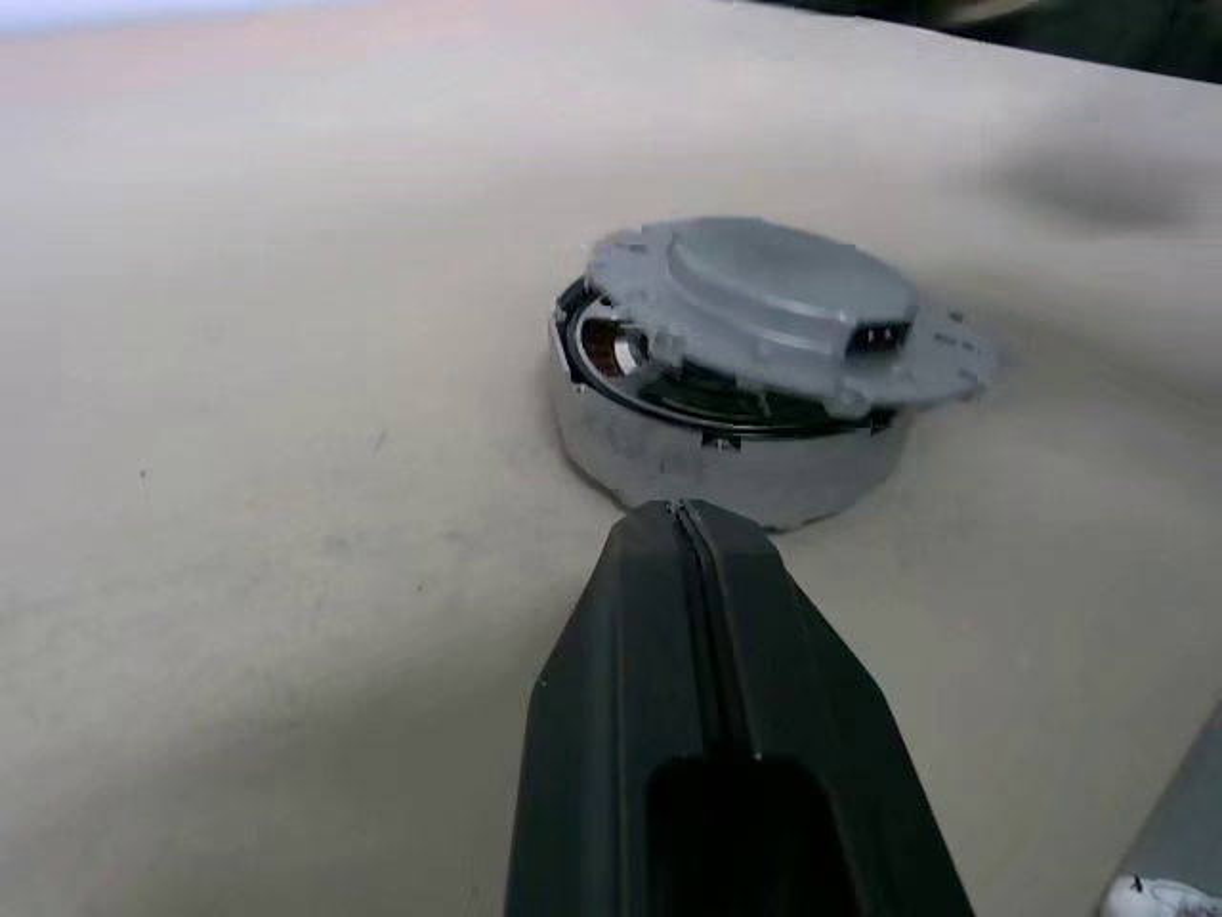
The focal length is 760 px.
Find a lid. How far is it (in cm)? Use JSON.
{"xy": [778, 306], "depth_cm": 15.1}
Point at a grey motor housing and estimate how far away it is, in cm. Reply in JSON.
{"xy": [749, 363], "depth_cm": 15.1}
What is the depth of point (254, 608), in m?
0.147
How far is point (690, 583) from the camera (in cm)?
7.1
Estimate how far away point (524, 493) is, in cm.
17.5
